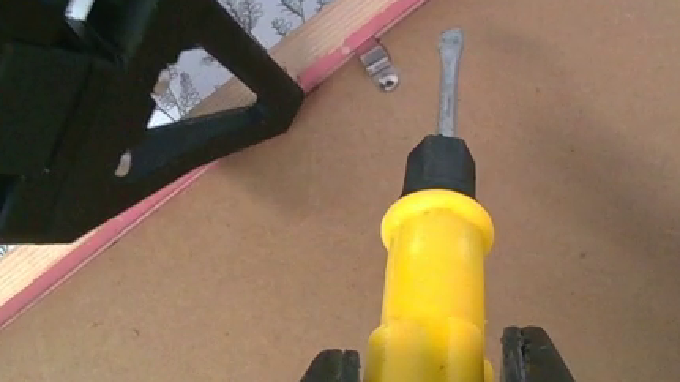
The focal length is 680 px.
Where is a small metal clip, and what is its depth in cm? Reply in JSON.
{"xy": [374, 57], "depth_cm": 21.3}
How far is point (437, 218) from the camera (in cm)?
10.8
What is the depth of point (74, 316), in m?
0.20
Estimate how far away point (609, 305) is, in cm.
16.8
